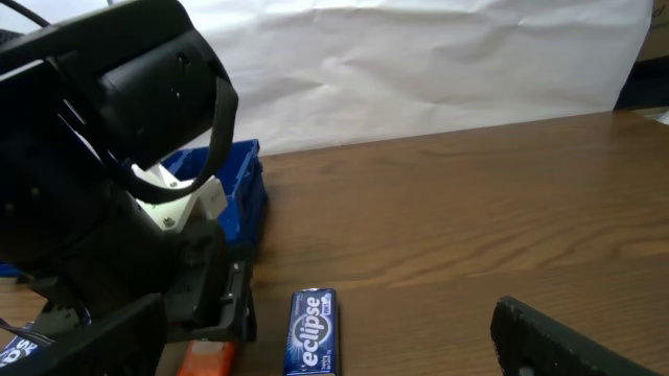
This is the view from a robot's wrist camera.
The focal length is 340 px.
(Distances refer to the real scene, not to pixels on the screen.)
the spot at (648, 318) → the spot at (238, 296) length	12 in.
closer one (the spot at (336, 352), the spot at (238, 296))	The spot at (238, 296).
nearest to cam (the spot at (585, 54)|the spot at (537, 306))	The spot at (537, 306).
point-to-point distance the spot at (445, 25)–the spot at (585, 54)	10 in.
